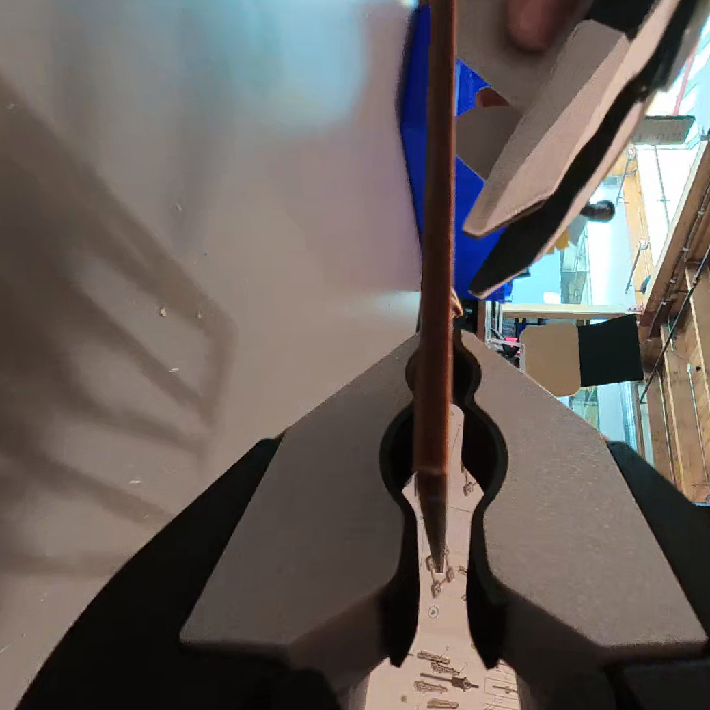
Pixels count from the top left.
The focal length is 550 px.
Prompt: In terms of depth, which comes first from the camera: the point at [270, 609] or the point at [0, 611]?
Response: The point at [270, 609]

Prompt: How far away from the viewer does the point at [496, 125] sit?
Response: Around 20.8 centimeters

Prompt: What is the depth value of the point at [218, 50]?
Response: Around 20.8 centimeters

